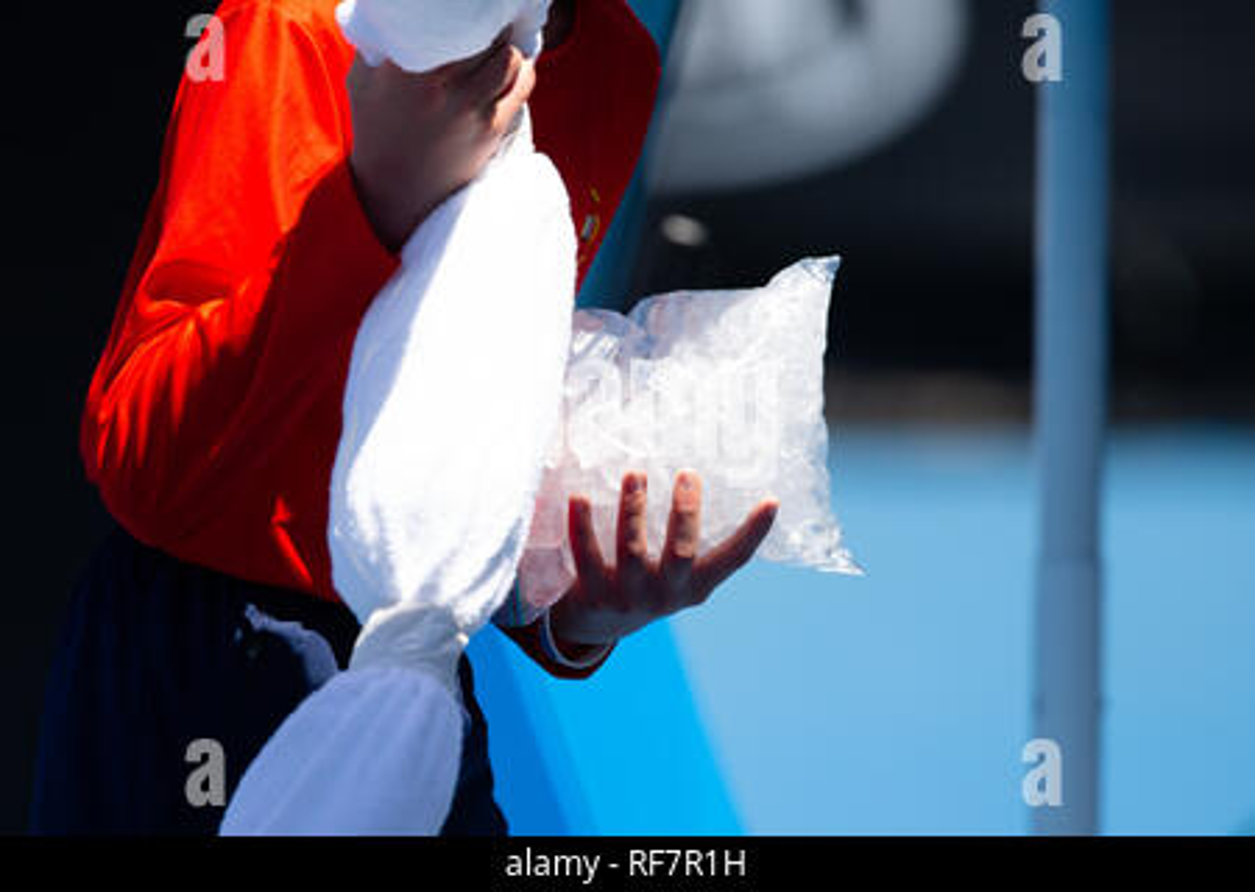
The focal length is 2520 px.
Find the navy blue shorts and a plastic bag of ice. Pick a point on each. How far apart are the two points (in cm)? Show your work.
Navy blue shorts: at (188, 692), depth ≈ 161.4 cm
Plastic bag of ice: at (695, 422), depth ≈ 154.6 cm
Offset across the image ≈ 36.6 cm
Depth offset = 161.4 - 154.6 = 6.8 cm
Straight-line distance = √(offset across the image² + depth offset²) = √(36.6² + 6.8²) = 37.2 cm
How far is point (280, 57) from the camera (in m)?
1.550
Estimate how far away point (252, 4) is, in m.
1.581
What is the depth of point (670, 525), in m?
1.545
